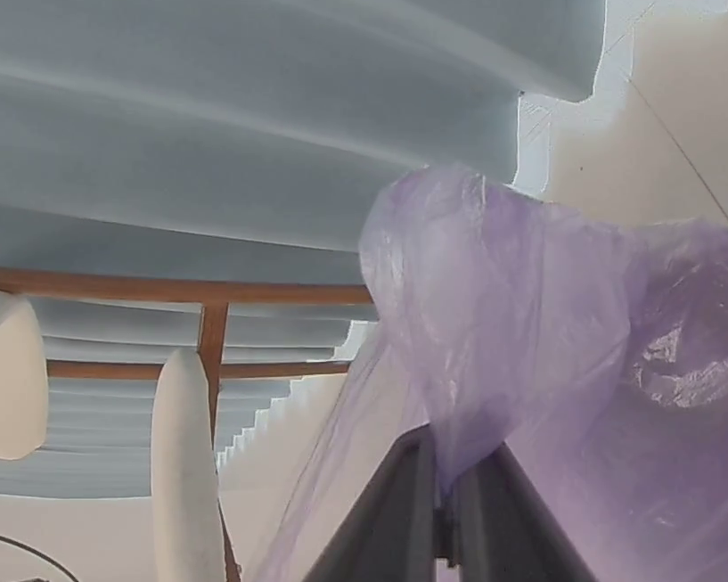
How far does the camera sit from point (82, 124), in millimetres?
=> Estimated at 484 millimetres.
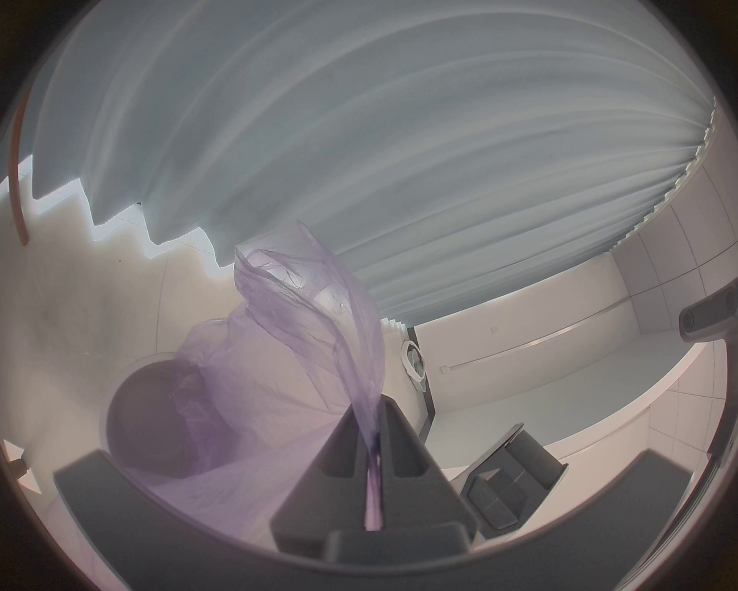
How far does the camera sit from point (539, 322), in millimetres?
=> Estimated at 1604 millimetres.
